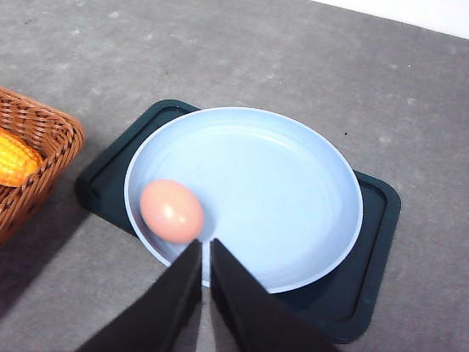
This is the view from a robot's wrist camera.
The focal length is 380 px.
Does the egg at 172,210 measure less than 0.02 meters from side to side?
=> no
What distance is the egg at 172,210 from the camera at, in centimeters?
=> 28.9 centimeters
